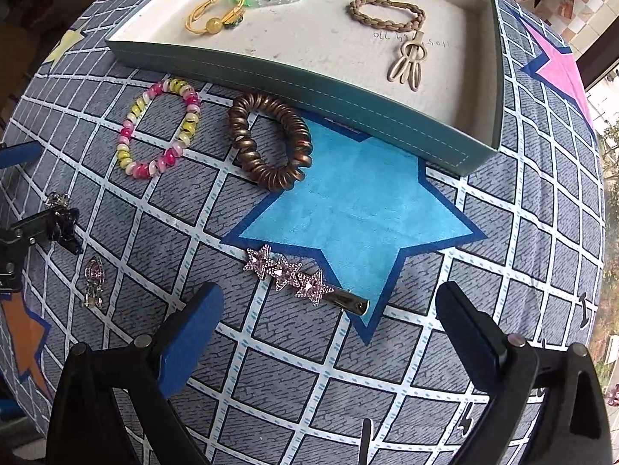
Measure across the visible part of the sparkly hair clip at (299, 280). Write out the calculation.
Real size ≈ 6.3 cm
Opposite edges: (247, 256), (366, 311)
Apparent size = √((366 − 247)² + (311 − 256)²) = 131 px
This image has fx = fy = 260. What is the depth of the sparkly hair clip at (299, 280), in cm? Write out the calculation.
Depth = focal length × real size / apparent size = 260 × 6.3 / 131 = 12.5 cm
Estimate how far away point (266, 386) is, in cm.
11.0
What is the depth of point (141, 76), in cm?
15.0
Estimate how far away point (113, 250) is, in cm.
12.0
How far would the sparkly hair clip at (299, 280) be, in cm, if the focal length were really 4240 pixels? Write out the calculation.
Depth = focal length × real size / apparent size = 4240 × 6.3 / 131 = 203.9 cm
